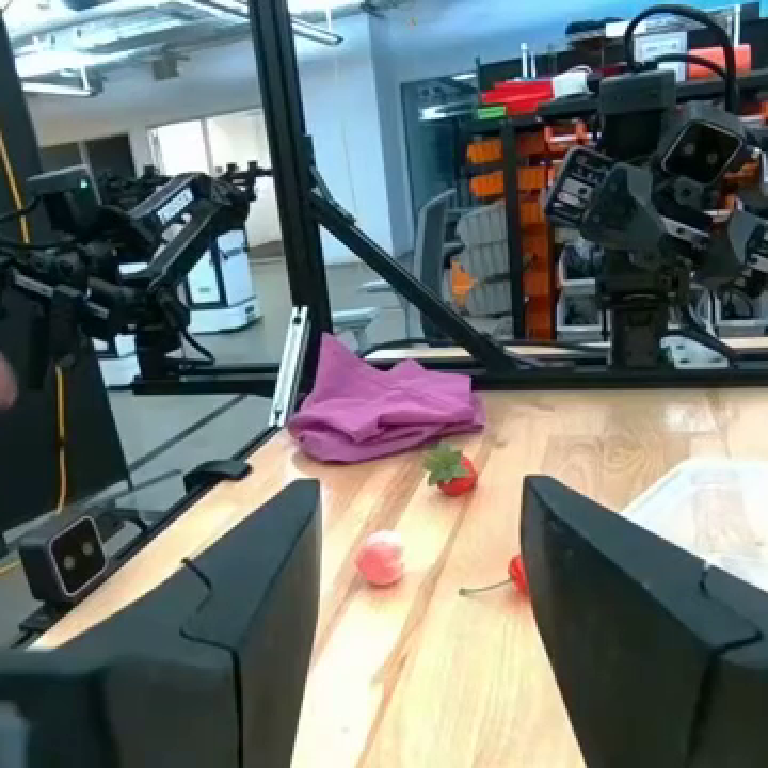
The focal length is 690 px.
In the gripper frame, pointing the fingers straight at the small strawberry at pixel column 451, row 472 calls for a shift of 6.5 centimetres right and 19.5 centimetres down.
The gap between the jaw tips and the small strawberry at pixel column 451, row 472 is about 43.7 centimetres.
